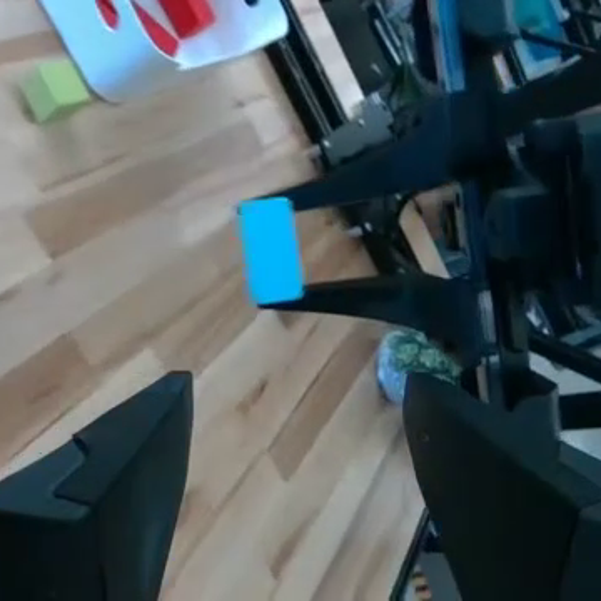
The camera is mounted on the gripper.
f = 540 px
How far apart are the fingertips and the bar at (271, 251)? A rough figure will do.
=> Approx. 6 centimetres
